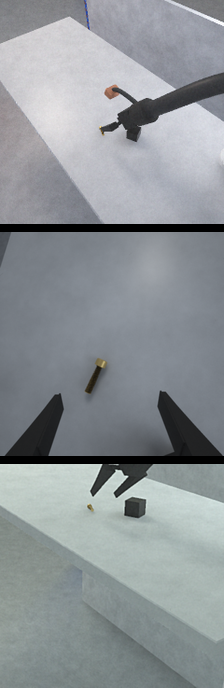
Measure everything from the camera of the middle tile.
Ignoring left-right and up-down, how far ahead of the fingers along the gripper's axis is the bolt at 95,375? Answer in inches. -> 1.7
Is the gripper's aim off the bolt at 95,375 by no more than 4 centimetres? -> yes
